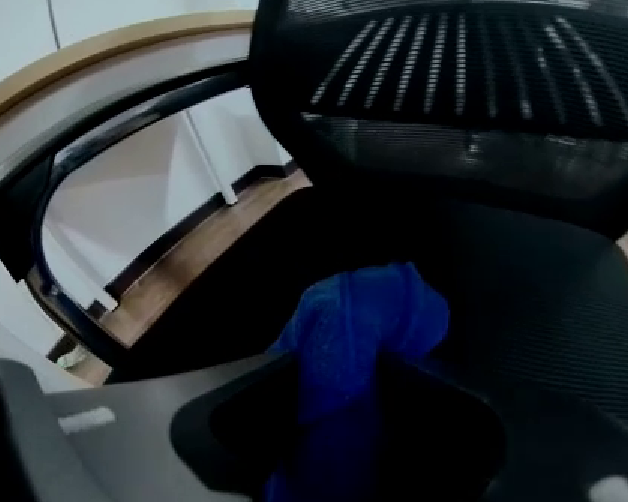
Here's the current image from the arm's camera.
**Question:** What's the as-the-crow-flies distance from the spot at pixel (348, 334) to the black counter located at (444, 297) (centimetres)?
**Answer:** I can't answer that: there isn't a black counter in the photo.

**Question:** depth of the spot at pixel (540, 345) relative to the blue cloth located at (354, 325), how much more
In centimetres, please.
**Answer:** 2.5 centimeters, approximately.

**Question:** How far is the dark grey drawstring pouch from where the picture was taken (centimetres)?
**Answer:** I can't tell, because I don't see any dark grey drawstring pouch.

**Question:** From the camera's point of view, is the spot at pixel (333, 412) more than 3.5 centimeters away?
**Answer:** yes

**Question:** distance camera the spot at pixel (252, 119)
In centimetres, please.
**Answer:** 131.1 centimeters.

